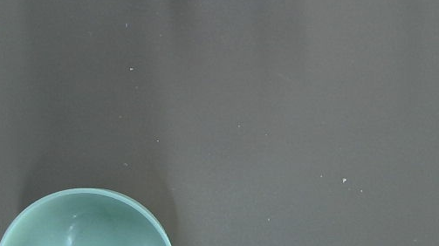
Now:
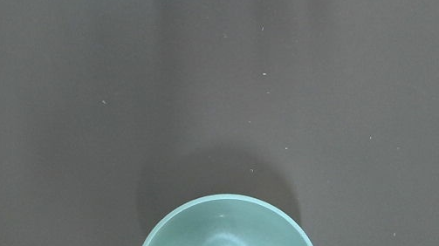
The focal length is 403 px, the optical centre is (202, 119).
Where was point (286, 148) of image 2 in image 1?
[158, 141]
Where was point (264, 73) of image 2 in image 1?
[131, 68]
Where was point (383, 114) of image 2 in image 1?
[249, 103]
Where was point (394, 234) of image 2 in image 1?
[268, 220]
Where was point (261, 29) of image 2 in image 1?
[125, 25]
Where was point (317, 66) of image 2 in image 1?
[182, 59]
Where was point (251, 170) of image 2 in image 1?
[125, 164]
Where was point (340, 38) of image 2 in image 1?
[203, 31]
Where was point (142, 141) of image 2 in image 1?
[16, 141]
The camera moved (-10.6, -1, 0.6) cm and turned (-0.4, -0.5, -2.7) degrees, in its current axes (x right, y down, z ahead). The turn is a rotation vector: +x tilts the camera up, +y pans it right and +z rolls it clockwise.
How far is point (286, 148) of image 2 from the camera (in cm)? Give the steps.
In image 1: (158, 141)
Lens distortion: small
With the camera's turn undone = (158, 141) rotated by (0.4, 0.5, 2.7) degrees = (161, 136)
Disparity in x = 161 − 286 = -125 px
Pixels from centre = 161 − 202 = -41 px
Depth = (focal length × move right − pixels from centre × move ahead) / disparity = (403 × (-10.6) − (-41) × 0.6) / (-125) = (-4271.8 − (-24.6)) / (-125) = -4247.2 / (-125) = 34.0 cm
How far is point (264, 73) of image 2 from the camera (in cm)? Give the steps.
In image 1: (131, 68)
Lens distortion: small
With the camera's turn undone = (131, 68) rotated by (0.4, 0.5, 2.7) degrees = (137, 62)
Disparity in x = 137 − 264 = -127 px
Pixels from centre = 137 − 202 = -65 px
Depth = (focal length × move right − pixels from centre × move ahead) / disparity = (403 × (-10.6) − (-65) × 0.6) / (-127) = (-4271.8 − (-39)) / (-127) = -4232.8 / (-127) = 33.3 cm
